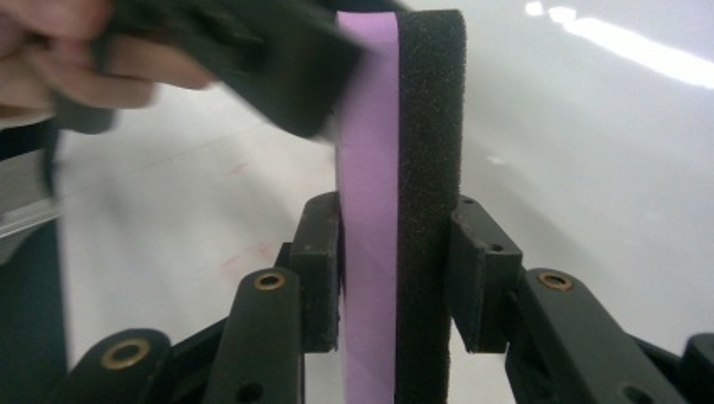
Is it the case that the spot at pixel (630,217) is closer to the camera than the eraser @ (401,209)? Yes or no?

no

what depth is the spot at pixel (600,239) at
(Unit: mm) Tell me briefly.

Relative to the camera, the spot at pixel (600,239) sits at a depth of 215 mm.

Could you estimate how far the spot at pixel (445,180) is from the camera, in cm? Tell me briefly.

Relative to the camera, the spot at pixel (445,180) sits at a depth of 8.5 cm.

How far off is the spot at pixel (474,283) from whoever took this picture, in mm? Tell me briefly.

The z-distance from the camera to the spot at pixel (474,283) is 75 mm.

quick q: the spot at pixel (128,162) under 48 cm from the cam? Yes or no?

yes

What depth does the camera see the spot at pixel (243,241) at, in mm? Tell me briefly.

Relative to the camera, the spot at pixel (243,241) sits at a depth of 228 mm.

